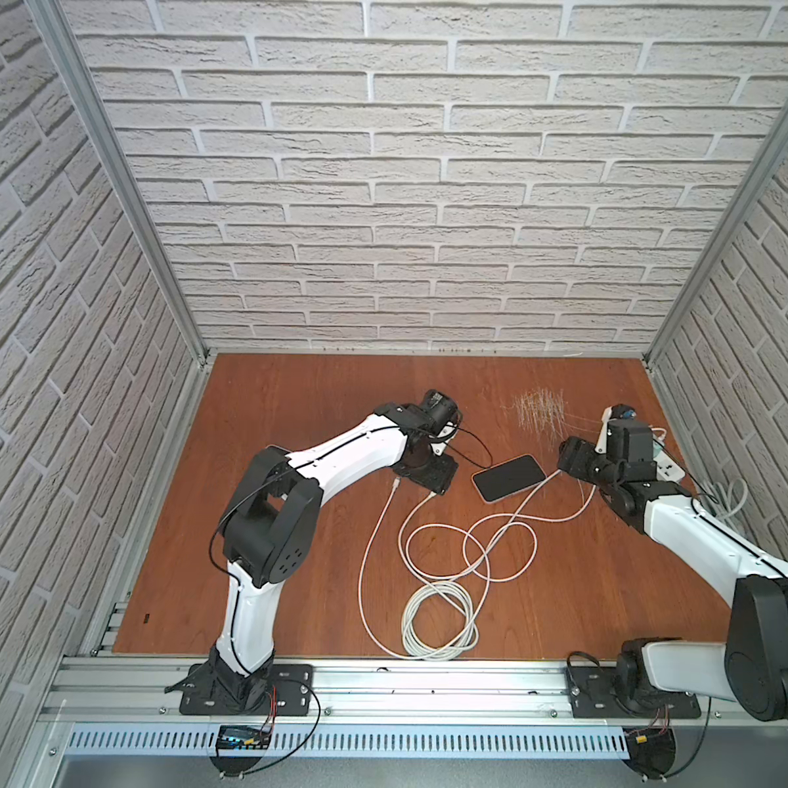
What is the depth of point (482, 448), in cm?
79.2
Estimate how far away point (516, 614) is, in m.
0.84
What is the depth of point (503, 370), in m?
1.20
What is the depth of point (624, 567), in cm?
89.7
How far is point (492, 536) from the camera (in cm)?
91.7
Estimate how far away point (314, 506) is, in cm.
50.8
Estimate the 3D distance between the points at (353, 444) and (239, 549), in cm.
17.9
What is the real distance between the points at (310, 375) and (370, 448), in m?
0.61
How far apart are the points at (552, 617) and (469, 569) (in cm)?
16.2
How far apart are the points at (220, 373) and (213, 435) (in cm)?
19.2
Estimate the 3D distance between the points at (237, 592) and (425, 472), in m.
0.35
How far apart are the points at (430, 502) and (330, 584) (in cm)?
25.0
